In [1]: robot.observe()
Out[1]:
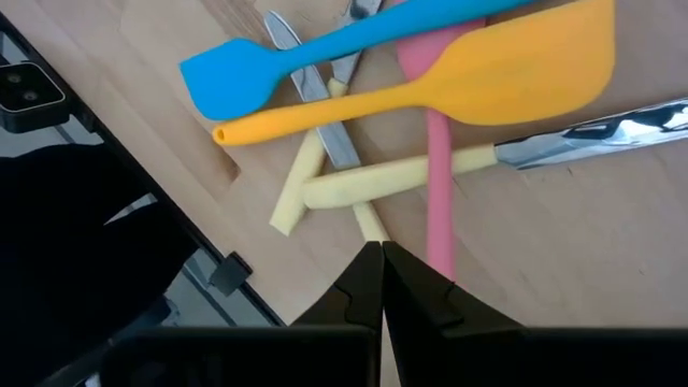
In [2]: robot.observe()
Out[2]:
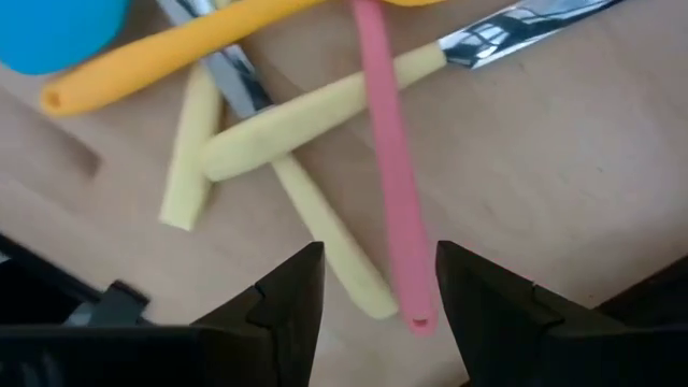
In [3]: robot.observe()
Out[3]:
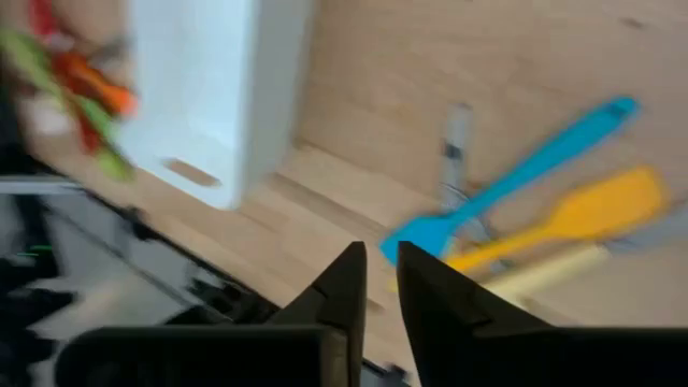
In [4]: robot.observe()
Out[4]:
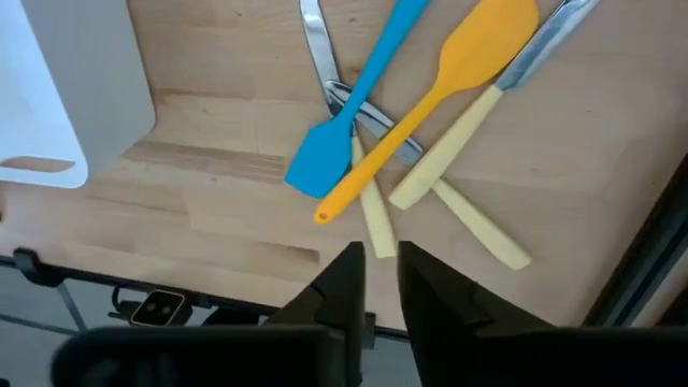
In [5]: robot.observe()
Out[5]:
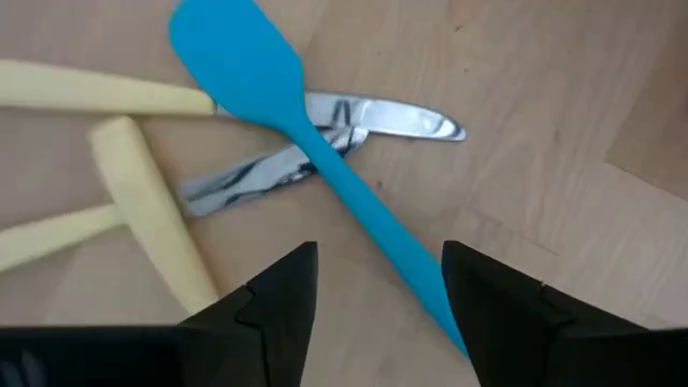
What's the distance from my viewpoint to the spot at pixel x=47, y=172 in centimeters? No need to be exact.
16 cm.
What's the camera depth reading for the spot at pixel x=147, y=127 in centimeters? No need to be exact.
16 cm.
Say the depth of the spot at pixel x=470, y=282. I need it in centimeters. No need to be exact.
9 cm.
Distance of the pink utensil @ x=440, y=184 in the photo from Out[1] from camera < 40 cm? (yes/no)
Yes.
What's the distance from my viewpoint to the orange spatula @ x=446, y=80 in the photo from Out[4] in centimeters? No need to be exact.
23 cm.
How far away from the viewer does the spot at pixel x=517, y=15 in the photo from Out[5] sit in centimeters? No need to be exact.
16 cm.
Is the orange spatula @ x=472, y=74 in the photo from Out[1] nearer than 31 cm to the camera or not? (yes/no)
Yes.
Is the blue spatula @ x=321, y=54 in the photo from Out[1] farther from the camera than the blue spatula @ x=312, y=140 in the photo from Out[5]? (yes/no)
Yes.
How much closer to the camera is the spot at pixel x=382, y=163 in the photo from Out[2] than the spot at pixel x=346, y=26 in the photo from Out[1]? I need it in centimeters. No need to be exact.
2 cm.
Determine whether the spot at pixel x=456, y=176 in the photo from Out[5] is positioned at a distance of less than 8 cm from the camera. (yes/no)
No.
